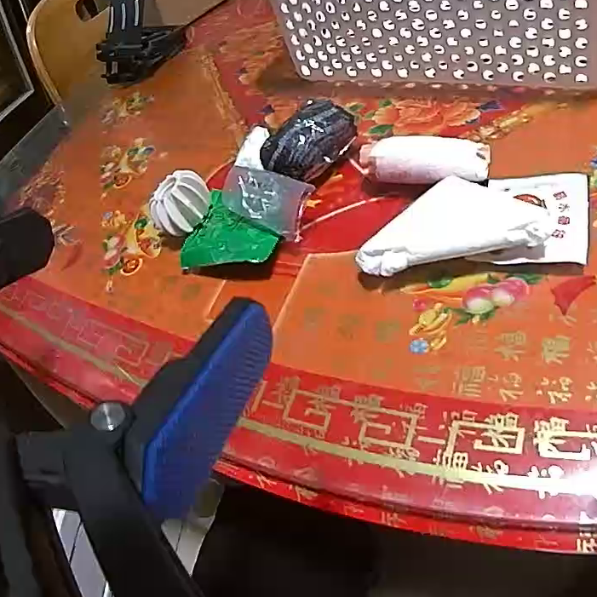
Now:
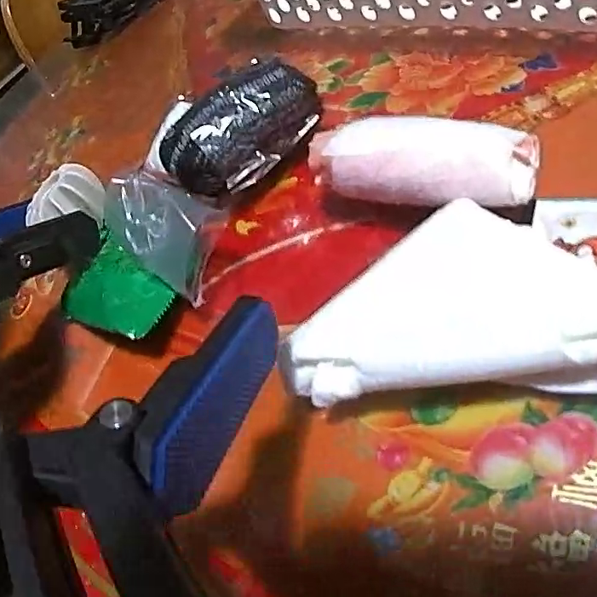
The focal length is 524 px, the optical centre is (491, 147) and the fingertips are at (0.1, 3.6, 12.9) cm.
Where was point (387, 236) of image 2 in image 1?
[408, 199]
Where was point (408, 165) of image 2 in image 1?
[420, 160]
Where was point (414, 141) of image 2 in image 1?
[421, 148]
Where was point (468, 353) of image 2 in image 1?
[461, 242]
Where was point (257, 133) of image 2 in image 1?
[323, 145]
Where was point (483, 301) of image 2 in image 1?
[466, 216]
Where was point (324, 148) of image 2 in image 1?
[369, 152]
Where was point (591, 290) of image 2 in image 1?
[516, 209]
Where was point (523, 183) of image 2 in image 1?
[482, 169]
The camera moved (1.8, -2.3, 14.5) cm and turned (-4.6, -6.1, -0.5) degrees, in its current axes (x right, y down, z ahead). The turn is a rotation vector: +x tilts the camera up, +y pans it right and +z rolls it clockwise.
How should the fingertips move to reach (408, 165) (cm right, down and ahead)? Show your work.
In image 1: (420, 160)
Lens distortion: small
Corrected for the turn = (420, 160) rotated by (4.6, 6.1, 0.5) degrees = (476, 118)
Shift in x = 476 - 408 = 68 px
Pixels from centre = 476 - 491 = -15 px
Depth = (focal length × move right - pixels from centre × move ahead) / shift = (524 × 1.8 - (-15) × 14.5) / 68 = (943.2 - (-217.5)) / 68 = 1160.7 / 68 = 17.1 cm
Right of the camera = (x - centre x) × depth / focal length = (408 - 491) × 17.1 / 524 = -2.7 cm
Down from the camera = (y - centre y) × depth / focal length = (165 - 147) × 17.1 / 524 = 0.6 cm
From the fingertips = (right, down, depth) - fingertips = (-2.7, 0.6, 17.1) - (0.1, 3.6, 12.9) = (-2.8, -3.0, 4.2) cm
Would the fingertips close on that exact spot? no
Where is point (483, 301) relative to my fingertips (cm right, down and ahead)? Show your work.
In image 1: (466, 216)
Lens distortion: small
Corrected for the turn = (466, 216) rotated by (4.6, 6.1, 0.5) degrees = (521, 174)
Shift in y = 174 - 301 = -127 px
Pixels from centre = 174 - 147 = 27 px
Depth = (focal length × move down - pixels from centre × move ahead) / shift = (524 × (-2.3) - 27 × 14.5) / (-127) = (-1205.2 - 391.5) / (-127) = -1596.7 / (-127) = 12.6 cm
Right of the camera = (x - centre x) × depth / focal length = (483 - 491) × 12.6 / 524 = -0.2 cm
Down from the camera = (y - centre y) × depth / focal length = (301 - 147) × 12.6 / 524 = 3.7 cm
From the fingertips = (right, down, depth) - fingertips = (-0.2, 3.7, 12.6) - (0.1, 3.6, 12.9) = (-0.3, 0.1, -0.3) cm
Would the fingertips close on that exact spot? yes
